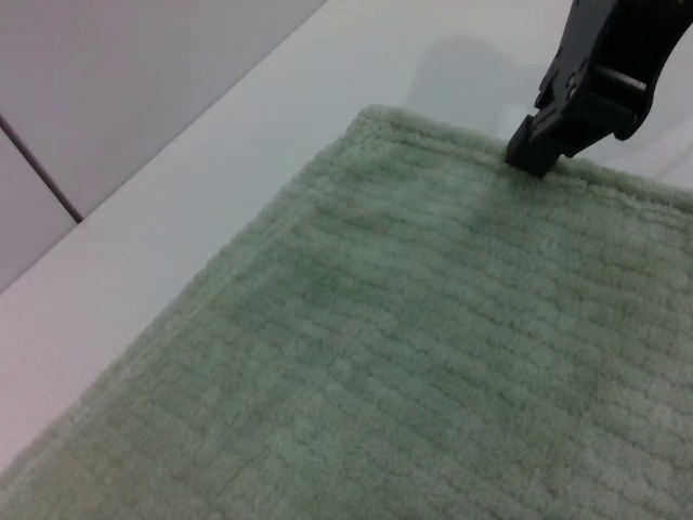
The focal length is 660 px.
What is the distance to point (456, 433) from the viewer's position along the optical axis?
9.22 inches

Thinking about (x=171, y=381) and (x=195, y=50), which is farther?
(x=195, y=50)

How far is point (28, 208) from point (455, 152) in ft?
0.733

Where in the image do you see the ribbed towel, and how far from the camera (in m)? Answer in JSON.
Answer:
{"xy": [412, 359], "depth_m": 0.257}

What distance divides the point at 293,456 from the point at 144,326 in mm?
109

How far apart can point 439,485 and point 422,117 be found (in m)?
0.190

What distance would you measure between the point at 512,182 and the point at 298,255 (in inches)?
4.09

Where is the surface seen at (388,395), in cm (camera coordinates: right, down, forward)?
(1.9, 5.1, 25.0)

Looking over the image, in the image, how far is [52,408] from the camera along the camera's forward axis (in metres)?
0.294

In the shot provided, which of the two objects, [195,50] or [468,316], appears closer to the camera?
[468,316]

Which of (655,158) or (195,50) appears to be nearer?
(655,158)

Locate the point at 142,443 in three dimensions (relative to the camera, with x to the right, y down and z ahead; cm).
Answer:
(-7.7, 7.1, 26.2)

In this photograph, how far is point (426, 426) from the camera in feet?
0.782

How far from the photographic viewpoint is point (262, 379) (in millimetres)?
268

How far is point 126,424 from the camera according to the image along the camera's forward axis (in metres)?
0.270

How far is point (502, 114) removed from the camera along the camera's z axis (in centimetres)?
34.2

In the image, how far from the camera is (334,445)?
0.242m

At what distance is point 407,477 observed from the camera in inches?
8.97
